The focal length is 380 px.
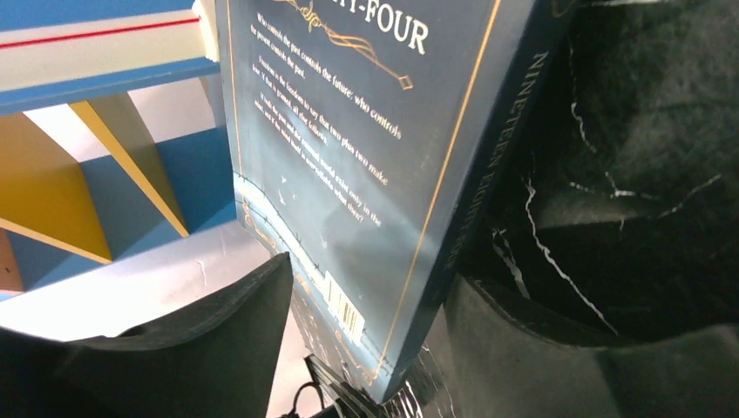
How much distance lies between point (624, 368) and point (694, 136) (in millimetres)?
47

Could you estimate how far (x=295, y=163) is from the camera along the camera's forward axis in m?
0.162

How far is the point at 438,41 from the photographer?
0.078 m

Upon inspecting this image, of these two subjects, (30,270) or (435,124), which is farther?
(30,270)

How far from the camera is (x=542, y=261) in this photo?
111mm

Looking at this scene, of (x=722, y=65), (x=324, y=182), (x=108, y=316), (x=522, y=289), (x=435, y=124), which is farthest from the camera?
(x=108, y=316)

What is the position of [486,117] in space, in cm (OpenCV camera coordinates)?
(2.4, -1.9, 7.6)

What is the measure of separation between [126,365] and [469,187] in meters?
0.073

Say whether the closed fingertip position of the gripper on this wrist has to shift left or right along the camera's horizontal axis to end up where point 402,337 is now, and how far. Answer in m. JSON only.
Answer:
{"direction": "right", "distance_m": 0.019}

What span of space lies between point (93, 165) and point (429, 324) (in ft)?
2.559

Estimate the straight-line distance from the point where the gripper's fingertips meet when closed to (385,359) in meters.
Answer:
0.045

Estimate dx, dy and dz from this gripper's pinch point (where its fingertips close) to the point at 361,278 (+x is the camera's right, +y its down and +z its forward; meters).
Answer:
(0.004, 0.008, -0.003)

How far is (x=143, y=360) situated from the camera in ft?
0.171

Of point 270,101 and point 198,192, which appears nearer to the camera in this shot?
point 270,101

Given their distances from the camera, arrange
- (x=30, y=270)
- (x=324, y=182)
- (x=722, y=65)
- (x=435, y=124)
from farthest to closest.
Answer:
(x=30, y=270) > (x=324, y=182) > (x=435, y=124) > (x=722, y=65)

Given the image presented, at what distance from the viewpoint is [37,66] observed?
185 millimetres

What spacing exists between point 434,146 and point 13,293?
790 millimetres

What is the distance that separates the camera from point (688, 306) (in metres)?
0.078

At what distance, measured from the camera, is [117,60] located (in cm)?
20.0

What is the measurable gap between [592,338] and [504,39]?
0.057m

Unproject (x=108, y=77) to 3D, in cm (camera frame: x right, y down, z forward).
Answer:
(-18.6, -9.6, 26.6)

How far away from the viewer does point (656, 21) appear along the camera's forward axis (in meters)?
0.066

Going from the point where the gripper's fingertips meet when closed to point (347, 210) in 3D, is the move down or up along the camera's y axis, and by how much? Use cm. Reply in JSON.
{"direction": "up", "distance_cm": 1.9}

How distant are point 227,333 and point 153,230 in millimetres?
724

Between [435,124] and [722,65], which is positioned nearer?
[722,65]

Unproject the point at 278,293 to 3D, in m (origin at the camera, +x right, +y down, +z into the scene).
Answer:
(-0.031, 0.027, 0.129)

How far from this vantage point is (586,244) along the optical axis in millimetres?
95
